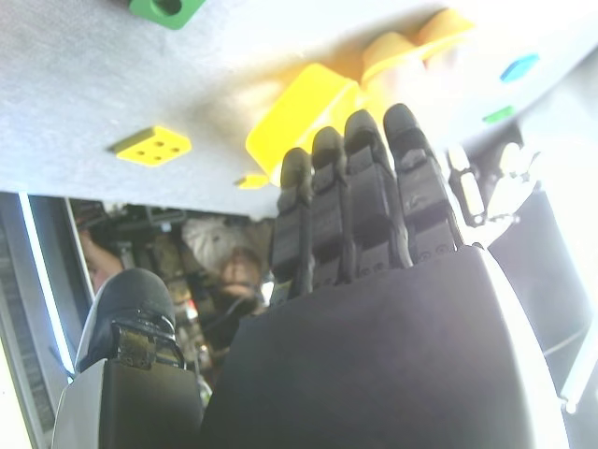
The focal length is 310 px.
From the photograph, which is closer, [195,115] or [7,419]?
[195,115]

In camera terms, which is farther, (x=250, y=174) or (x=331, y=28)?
(x=250, y=174)

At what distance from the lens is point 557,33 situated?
1.014 ft

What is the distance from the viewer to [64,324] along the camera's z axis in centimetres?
39.2

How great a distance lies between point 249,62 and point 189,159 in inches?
5.32

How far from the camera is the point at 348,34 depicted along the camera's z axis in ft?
0.671

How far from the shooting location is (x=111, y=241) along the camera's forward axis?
2.721 ft

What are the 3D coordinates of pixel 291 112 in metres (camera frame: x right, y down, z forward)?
(-0.020, -0.088, 0.214)

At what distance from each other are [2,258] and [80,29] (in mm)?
346

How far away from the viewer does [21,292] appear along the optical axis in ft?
1.152

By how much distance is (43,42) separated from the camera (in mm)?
135

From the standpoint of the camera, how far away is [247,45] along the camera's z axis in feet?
0.603

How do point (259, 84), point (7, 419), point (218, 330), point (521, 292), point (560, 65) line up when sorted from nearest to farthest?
point (259, 84) < point (7, 419) < point (560, 65) < point (521, 292) < point (218, 330)

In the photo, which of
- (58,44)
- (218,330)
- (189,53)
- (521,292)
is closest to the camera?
(58,44)

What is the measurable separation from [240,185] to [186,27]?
271 mm

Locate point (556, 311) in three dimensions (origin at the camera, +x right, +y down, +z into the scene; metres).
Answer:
(0.485, 0.150, 0.623)

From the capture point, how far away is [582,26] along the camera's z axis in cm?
31.4

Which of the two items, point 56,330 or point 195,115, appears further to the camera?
point 56,330

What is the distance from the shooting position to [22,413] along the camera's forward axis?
1.051 ft

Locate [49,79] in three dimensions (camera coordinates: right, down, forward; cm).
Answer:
(-14.0, -8.2, 15.5)

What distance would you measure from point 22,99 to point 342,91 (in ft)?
0.599

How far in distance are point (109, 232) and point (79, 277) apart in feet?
1.551

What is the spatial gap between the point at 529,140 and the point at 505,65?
35.2cm
